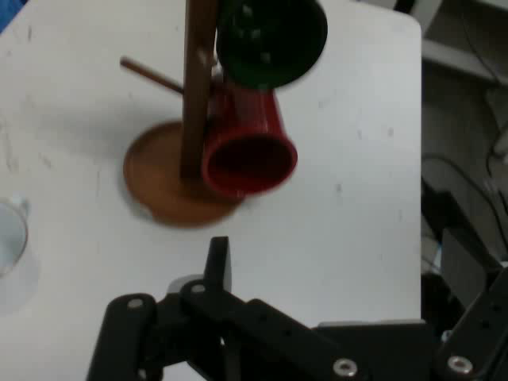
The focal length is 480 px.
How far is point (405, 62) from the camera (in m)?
0.77
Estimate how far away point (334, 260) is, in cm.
53.4
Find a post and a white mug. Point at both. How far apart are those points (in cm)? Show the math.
Post: pixel (197, 88), depth: about 43.0 cm
White mug: pixel (12, 233), depth: about 43.2 cm
Offset in the image plane: about 21.0 cm
Depth offset = 43.2 - 43.0 = 0.2 cm
Straight-line distance = sqrt(offset in the image plane^2 + depth offset^2) = sqrt(21.0^2 + 0.2^2) = 21.0 cm
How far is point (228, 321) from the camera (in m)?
0.12
